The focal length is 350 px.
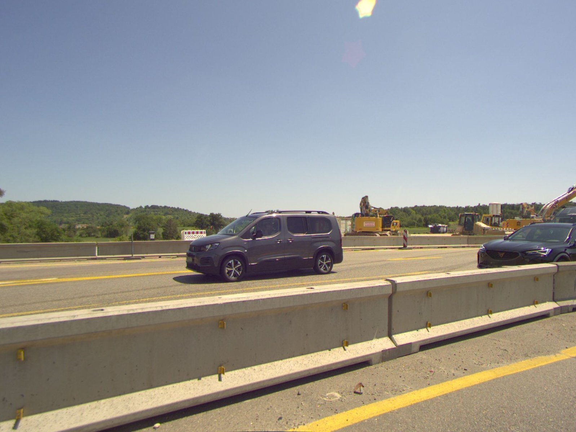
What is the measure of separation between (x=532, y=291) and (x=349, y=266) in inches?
246

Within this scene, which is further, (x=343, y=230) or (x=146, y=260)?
(x=146, y=260)

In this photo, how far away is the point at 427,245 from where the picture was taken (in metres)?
23.1

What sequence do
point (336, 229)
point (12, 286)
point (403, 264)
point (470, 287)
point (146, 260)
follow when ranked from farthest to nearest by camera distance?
point (146, 260) > point (403, 264) > point (336, 229) > point (12, 286) > point (470, 287)

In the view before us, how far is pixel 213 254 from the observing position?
904cm

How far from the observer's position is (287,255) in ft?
32.6

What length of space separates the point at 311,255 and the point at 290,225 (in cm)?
111

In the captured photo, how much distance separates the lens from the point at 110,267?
36.4ft

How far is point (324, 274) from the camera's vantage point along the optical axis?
9.96 m

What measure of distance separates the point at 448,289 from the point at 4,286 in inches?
355

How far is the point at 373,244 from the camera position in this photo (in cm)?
2254

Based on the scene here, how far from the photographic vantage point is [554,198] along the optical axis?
133 feet

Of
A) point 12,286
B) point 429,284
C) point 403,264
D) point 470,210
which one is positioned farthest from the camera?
point 470,210

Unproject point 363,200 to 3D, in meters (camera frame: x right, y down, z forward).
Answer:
(9.08, -1.83, 43.39)

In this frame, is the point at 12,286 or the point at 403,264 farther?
the point at 403,264

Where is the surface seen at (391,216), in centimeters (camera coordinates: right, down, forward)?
(1446, 10, 5039)

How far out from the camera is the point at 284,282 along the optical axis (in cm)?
845

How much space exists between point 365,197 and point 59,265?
35598 millimetres

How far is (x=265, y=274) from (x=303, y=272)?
3.88 feet

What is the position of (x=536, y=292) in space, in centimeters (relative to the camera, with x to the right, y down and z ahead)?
(409, 121, 602)

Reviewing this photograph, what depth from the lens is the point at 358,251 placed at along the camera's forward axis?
18016 millimetres

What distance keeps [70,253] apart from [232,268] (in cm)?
1067
